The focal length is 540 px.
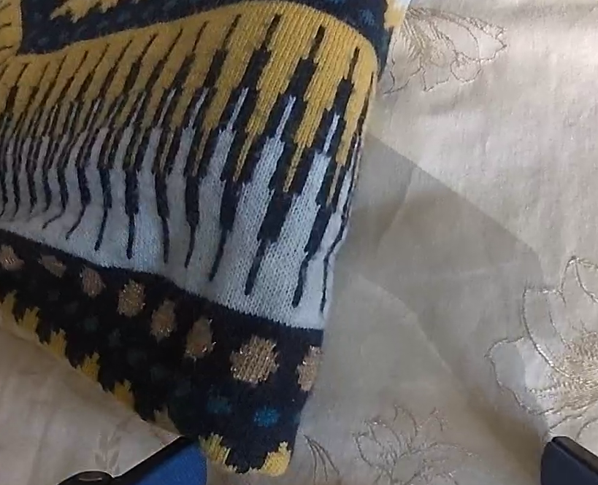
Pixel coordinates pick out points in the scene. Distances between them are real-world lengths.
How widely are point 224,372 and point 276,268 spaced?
0.107 feet

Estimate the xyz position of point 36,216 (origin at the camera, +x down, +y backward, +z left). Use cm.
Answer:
(-1.3, -19.4, 10.2)

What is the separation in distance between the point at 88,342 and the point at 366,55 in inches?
5.08

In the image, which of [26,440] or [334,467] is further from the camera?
[26,440]

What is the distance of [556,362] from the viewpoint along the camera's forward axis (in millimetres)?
132

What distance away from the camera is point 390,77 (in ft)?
0.581

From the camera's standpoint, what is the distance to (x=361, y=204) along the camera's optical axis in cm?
16.3

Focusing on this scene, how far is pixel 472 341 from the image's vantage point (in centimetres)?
14.3

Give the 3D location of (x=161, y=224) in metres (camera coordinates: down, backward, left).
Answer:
(-0.006, -0.165, 0.043)

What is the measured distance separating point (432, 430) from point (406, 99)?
0.103 m

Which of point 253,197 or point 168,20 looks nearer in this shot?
point 253,197

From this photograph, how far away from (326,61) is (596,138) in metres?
0.085

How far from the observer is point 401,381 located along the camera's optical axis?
14.7 cm

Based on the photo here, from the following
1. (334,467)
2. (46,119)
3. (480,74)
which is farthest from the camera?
(46,119)

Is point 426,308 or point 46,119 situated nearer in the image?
point 426,308

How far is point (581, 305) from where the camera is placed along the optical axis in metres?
0.134

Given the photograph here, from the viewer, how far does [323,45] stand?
5.99 inches

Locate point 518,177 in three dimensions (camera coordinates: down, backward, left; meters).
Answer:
(-0.021, -0.150, -0.064)

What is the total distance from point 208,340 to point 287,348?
24mm

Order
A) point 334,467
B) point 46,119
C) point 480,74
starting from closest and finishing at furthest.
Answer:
point 334,467 → point 480,74 → point 46,119

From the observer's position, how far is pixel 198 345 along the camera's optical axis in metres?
0.154

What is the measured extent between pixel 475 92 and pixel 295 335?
95 millimetres

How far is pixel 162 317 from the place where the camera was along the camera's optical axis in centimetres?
16.3
